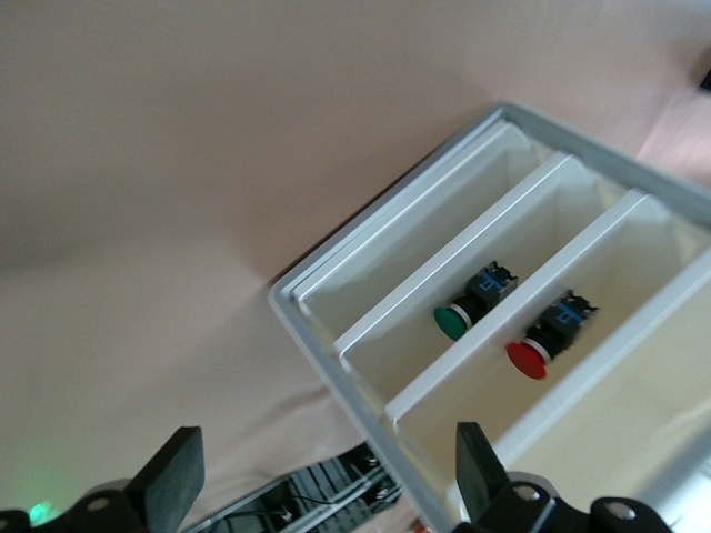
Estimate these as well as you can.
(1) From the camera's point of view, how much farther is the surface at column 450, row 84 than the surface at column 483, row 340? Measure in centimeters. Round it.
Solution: 5 centimetres
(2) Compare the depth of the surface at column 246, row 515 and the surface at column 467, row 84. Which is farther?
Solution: the surface at column 246, row 515
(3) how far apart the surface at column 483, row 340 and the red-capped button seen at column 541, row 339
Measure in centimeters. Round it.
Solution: 9 centimetres
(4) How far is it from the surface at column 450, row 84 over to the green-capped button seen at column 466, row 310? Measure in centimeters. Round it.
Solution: 19 centimetres
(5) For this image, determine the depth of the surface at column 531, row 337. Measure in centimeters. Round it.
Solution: 37 centimetres
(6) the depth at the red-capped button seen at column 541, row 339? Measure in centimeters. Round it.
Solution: 36 centimetres
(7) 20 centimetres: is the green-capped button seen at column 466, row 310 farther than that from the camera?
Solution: yep
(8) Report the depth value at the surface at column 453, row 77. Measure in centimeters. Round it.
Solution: 35 centimetres
